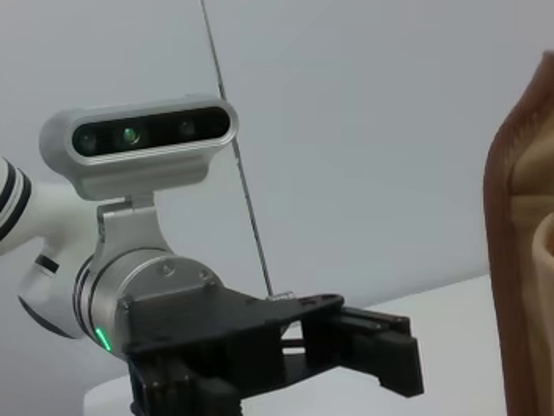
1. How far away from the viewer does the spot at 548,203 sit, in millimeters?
about 343 mm
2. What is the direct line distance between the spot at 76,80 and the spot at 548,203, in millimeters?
about 569 mm
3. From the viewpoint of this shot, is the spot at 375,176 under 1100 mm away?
yes
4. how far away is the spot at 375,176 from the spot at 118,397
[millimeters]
about 309 mm
